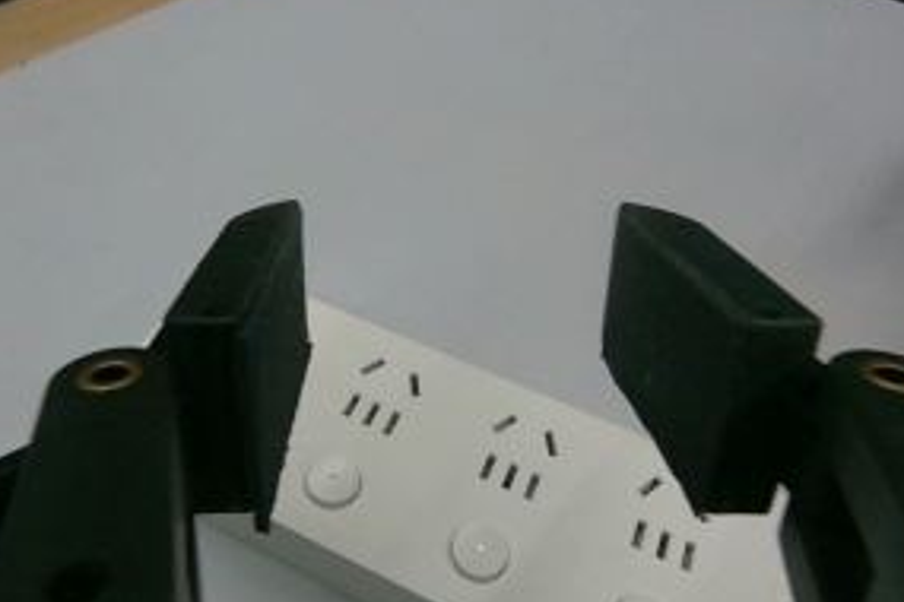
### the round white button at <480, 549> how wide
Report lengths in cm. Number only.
1.4

